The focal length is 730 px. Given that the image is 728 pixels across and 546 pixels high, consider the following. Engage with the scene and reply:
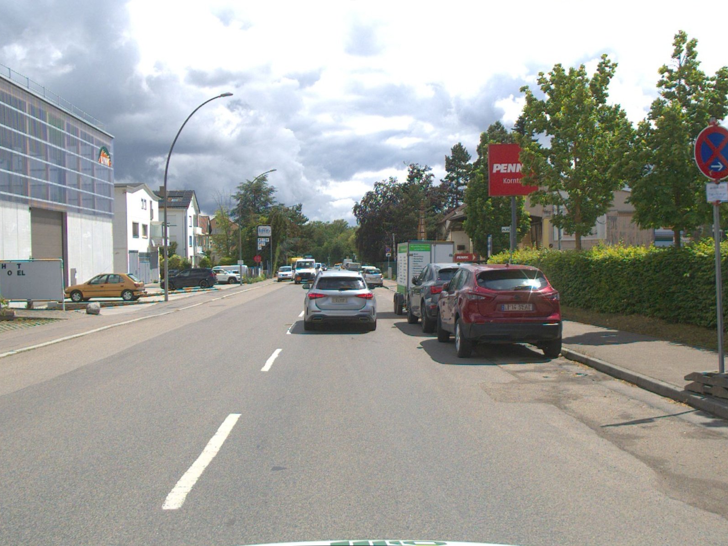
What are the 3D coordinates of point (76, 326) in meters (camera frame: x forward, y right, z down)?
(21.44, -8.46, 1.49)

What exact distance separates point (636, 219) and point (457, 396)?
9.19 metres

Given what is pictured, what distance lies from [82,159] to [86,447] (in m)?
51.9

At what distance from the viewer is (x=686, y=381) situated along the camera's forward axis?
9.31 m

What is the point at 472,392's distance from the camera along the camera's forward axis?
9.55m

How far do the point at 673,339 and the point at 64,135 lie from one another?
46.8m

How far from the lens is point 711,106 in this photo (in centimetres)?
1566

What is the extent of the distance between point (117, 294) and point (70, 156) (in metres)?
18.6

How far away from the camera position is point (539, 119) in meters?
23.6

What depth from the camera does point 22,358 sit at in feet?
46.0

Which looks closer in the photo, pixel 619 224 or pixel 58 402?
pixel 58 402

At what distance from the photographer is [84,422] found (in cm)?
758

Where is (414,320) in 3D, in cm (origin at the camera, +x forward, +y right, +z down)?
(2066, 142, 126)

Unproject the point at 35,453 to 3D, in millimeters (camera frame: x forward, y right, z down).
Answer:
(6354, -2861, 1499)

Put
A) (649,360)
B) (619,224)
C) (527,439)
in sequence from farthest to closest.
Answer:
1. (619,224)
2. (649,360)
3. (527,439)

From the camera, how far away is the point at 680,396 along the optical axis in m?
8.82

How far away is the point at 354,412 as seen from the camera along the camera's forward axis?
8148 millimetres

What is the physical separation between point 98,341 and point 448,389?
34.5 feet

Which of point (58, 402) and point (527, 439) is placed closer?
point (527, 439)

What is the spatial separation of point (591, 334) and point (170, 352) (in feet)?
28.3

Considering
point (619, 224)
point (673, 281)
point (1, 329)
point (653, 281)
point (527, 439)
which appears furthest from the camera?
point (619, 224)

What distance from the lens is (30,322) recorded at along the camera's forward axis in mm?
23321

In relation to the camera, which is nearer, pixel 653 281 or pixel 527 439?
pixel 527 439
